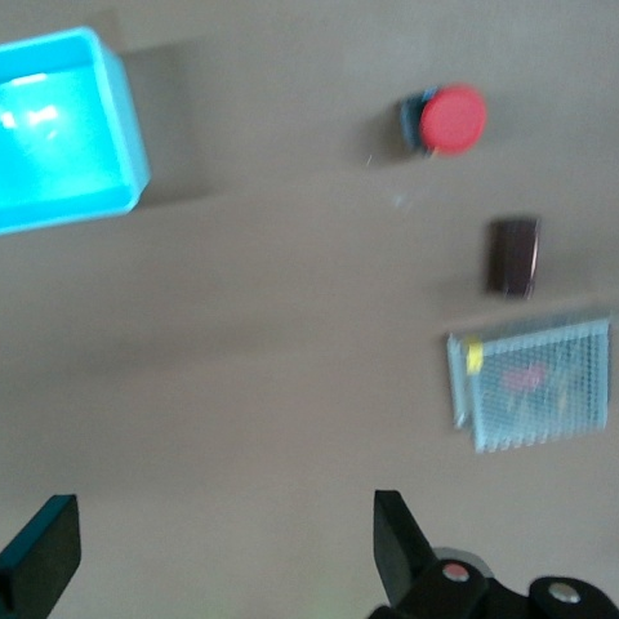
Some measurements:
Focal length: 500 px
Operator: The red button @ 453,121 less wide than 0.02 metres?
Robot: nope
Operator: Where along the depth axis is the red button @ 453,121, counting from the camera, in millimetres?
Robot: Estimated at 301 millimetres.
